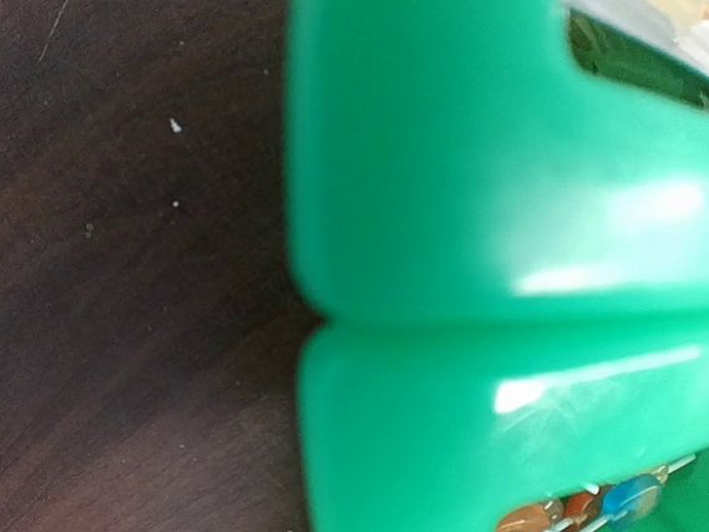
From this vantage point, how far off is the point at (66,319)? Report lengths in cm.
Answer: 10.9 centimeters.
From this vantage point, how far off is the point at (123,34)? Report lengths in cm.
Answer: 9.7 centimeters.
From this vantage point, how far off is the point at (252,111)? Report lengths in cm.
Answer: 10.6 centimeters.
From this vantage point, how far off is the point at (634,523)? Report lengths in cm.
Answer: 10.5 centimeters.
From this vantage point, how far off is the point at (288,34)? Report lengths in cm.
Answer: 10.2 centimeters.
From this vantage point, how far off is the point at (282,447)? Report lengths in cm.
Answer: 12.4 centimeters.
